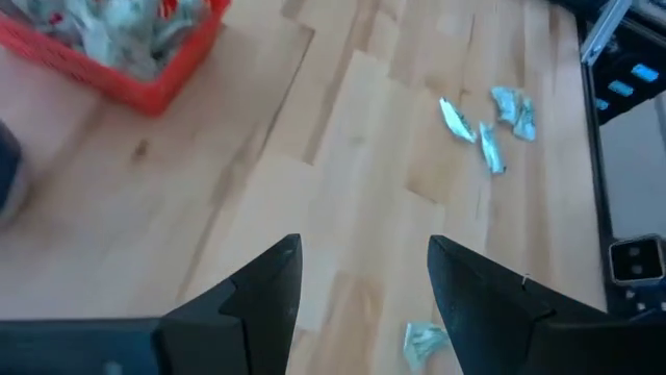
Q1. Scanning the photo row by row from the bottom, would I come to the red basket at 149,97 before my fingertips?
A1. No.

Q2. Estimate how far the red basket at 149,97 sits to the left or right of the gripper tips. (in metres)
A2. To line the gripper up with the red basket at 149,97, it needs to move 0.137 m to the left.

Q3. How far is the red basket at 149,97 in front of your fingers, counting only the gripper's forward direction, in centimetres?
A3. In the gripper's forward direction, the gap from the tips to the red basket at 149,97 measures 13.8 cm.

